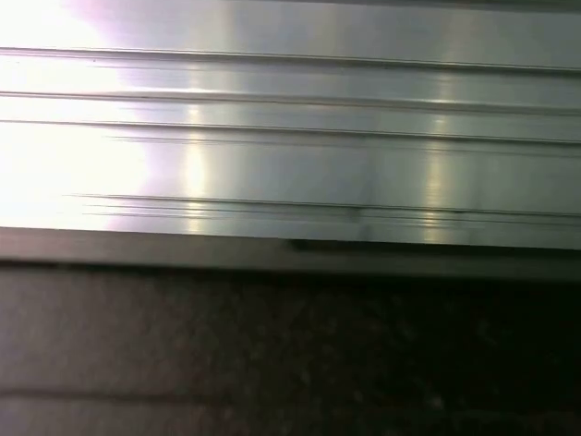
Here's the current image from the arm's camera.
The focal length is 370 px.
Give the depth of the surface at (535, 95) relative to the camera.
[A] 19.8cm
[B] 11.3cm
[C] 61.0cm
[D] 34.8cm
[A] 19.8cm
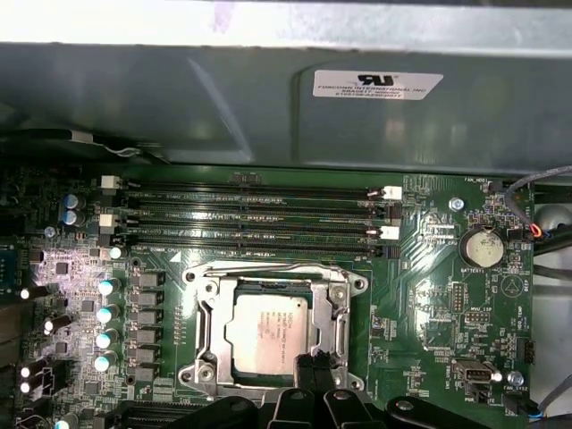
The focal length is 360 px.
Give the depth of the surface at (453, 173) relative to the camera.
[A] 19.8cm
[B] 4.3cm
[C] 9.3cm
[A] 19.8cm
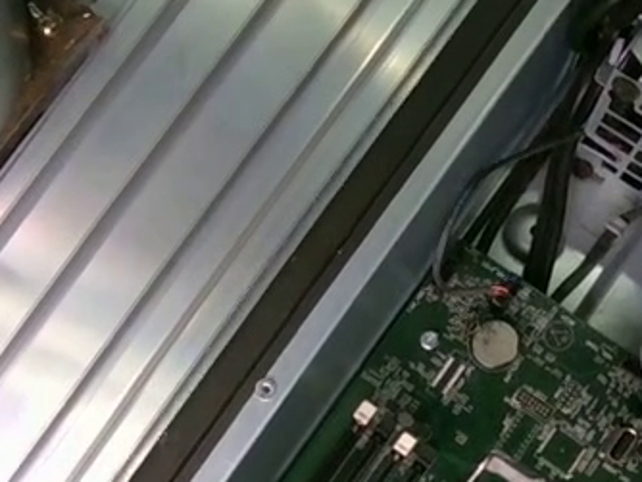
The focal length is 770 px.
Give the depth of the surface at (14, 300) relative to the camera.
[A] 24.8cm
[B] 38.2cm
[B] 38.2cm
